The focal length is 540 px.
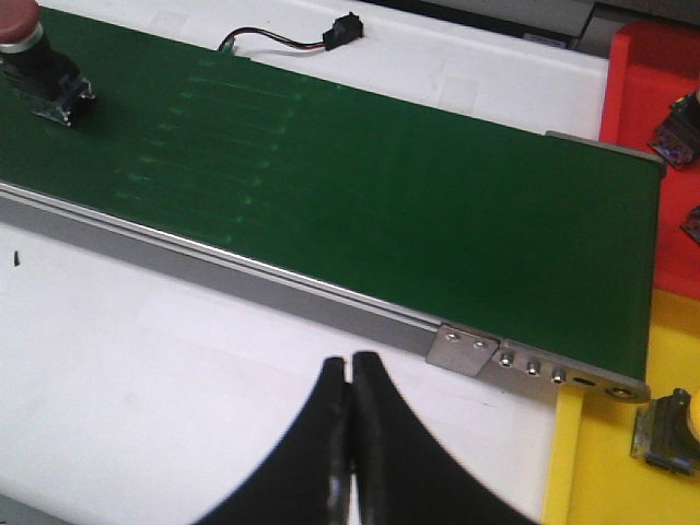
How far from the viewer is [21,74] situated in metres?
0.324

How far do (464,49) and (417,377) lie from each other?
12.11 inches

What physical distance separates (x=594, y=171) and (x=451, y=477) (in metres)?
0.324

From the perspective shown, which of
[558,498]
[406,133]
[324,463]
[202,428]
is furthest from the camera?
[406,133]

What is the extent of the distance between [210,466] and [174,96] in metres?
0.244

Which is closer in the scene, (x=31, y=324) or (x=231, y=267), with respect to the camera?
(x=231, y=267)

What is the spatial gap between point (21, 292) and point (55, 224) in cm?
5.5

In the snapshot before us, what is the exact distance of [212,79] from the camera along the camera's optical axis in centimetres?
38.2

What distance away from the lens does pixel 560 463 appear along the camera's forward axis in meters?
0.304

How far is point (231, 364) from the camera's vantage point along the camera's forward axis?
0.357 m

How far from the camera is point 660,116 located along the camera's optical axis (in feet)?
1.502

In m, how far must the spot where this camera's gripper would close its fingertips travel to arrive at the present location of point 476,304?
0.201

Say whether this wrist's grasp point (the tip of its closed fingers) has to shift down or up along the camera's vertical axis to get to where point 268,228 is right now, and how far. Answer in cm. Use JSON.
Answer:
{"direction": "up", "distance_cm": 4.5}

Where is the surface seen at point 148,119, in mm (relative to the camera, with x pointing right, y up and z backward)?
(-133, 87, -364)

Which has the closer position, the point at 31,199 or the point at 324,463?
the point at 324,463

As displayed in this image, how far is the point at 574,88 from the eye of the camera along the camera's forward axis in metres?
0.472

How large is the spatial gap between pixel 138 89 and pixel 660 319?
39.1 centimetres

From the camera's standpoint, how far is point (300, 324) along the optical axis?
372 mm

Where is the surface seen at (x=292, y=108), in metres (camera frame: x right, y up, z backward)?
(-0.037, 0.097, -0.371)

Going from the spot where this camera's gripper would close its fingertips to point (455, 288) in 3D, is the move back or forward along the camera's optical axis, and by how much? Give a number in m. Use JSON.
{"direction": "forward", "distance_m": 0.193}

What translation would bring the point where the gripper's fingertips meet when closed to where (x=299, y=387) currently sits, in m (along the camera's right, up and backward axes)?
(-0.034, -0.058, -0.234)

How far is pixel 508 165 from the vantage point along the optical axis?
0.350 metres

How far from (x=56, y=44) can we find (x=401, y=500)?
0.437m

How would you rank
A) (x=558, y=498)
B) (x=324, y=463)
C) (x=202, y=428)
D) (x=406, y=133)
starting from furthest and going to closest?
(x=406, y=133)
(x=202, y=428)
(x=558, y=498)
(x=324, y=463)

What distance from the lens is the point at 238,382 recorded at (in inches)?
13.84

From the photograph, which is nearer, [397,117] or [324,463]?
[324,463]

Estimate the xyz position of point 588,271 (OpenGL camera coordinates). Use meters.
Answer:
(0.141, -0.013, -0.315)
